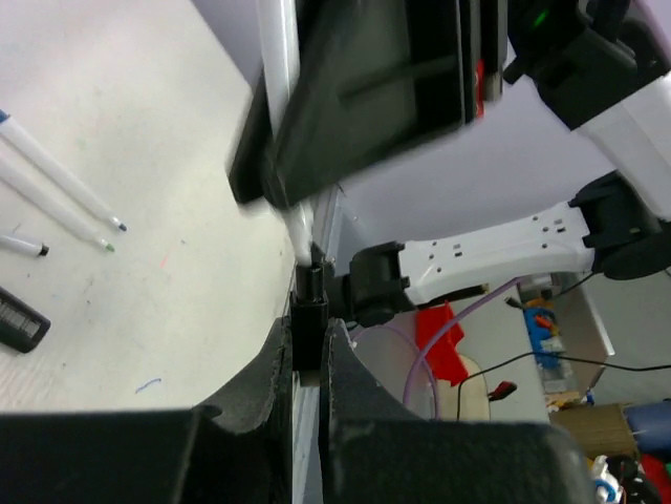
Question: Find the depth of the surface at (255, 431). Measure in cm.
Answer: 6.3 cm, roughly.

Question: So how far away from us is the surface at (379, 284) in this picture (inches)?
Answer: 19.4 in or so.

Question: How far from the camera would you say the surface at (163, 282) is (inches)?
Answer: It's 14.1 in away.

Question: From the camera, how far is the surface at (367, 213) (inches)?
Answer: I'd estimate 32.1 in.

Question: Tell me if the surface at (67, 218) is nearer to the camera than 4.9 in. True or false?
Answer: False.

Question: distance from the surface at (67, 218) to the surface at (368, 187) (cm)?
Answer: It's about 54.7 cm.

